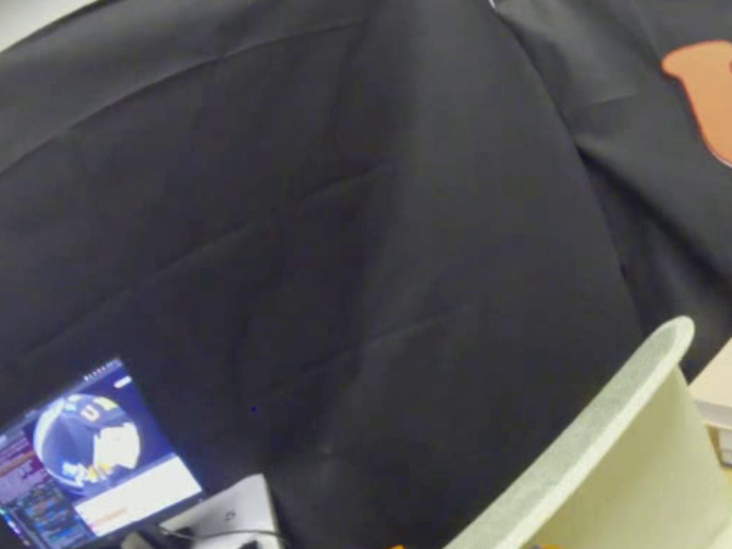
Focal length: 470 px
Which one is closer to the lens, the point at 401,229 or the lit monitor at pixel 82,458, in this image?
The lit monitor at pixel 82,458
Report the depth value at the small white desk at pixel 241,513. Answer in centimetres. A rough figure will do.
About 80 centimetres
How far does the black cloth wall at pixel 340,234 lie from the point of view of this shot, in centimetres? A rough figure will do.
About 93 centimetres
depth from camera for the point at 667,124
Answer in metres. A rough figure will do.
About 0.74 metres
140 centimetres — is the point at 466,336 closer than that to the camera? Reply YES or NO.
YES
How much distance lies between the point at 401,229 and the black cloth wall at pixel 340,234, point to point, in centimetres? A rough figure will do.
About 12 centimetres
